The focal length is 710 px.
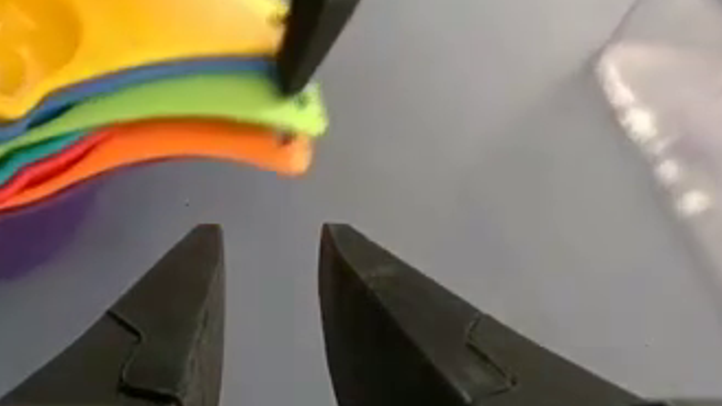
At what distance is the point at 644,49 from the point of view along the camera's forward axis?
381 millimetres

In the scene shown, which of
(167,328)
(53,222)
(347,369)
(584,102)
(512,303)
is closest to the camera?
(167,328)

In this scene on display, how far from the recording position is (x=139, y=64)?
0.569 feet

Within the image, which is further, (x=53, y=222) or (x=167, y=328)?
(x=53, y=222)

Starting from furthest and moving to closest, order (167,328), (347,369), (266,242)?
(266,242)
(347,369)
(167,328)

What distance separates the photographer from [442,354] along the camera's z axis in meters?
0.073

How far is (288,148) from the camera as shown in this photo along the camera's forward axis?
0.203 metres

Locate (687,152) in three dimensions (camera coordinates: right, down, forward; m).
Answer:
(0.145, -0.024, 0.358)

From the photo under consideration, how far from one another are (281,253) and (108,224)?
0.057 m

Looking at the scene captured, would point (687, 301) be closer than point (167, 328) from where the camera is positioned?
No

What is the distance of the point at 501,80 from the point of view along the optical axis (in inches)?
13.18

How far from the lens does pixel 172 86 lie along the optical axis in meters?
0.180

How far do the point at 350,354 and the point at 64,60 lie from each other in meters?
0.116

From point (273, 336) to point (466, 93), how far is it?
0.149 meters

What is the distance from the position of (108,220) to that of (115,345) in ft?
0.528

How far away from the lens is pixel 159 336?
70 millimetres

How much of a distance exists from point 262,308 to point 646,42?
0.245 metres

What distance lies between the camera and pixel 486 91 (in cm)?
32.7

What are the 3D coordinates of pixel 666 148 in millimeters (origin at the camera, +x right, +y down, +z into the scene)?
(134, -26, 354)

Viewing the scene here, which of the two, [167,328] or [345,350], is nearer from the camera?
[167,328]

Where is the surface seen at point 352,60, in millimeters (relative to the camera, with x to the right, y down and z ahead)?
(-4, -60, 304)

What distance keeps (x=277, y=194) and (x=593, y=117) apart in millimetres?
166

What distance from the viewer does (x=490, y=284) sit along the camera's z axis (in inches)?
10.60
